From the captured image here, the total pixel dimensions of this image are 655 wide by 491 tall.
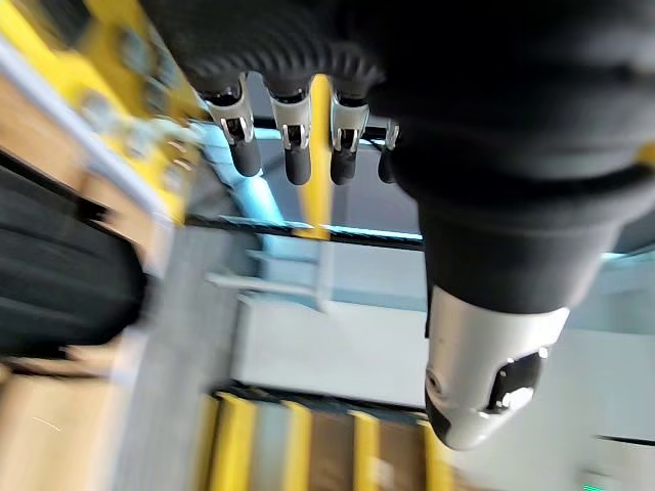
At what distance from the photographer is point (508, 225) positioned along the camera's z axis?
0.060 m

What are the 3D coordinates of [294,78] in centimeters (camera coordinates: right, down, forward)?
(-0.9, -3.6, 6.3)

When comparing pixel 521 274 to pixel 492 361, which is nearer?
pixel 521 274

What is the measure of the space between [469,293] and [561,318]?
0.029 m

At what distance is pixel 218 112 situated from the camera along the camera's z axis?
0.368ft

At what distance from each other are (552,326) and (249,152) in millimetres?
148

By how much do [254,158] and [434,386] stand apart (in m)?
0.141

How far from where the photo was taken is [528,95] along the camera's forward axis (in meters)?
0.046

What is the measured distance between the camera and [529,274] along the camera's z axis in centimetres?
6.4

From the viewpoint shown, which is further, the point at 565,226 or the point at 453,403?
the point at 453,403

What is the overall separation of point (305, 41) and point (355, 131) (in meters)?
0.090

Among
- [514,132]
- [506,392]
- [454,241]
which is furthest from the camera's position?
[506,392]

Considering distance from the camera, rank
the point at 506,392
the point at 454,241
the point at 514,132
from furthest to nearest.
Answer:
the point at 506,392
the point at 454,241
the point at 514,132

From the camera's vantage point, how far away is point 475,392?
0.359 feet

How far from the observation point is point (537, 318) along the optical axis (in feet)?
0.247

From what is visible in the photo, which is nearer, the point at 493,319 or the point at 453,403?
the point at 493,319

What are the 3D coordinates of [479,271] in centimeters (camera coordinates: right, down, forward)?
(3.3, 0.4, 7.1)

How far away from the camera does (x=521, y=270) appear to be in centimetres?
6.4

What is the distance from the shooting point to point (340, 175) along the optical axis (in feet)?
0.520

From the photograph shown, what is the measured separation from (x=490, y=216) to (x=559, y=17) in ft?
0.103

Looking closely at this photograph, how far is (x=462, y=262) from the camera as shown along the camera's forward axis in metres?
0.073

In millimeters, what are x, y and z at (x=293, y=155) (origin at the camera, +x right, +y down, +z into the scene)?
(-23, -51, 161)
